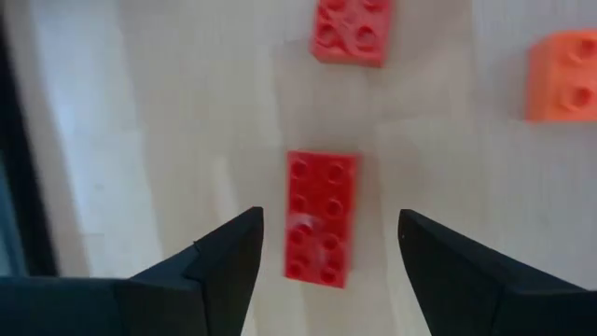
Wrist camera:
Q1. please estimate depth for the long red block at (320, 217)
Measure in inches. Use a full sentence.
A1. The long red block at (320, 217) lies at roughly 5.4 inches from the camera.

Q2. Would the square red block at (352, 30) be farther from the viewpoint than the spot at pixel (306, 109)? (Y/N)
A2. N.

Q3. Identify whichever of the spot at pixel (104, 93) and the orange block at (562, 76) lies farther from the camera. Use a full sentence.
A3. Of the spot at pixel (104, 93) and the orange block at (562, 76), the more remote from the camera is the spot at pixel (104, 93).

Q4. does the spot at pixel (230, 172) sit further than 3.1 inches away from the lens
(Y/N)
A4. Y.

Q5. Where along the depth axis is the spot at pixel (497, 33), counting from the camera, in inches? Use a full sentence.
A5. The spot at pixel (497, 33) appears at a camera distance of 4.9 inches.

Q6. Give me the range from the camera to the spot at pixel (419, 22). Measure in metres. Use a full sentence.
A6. From the viewpoint of this photo, the spot at pixel (419, 22) is 0.134 metres away.

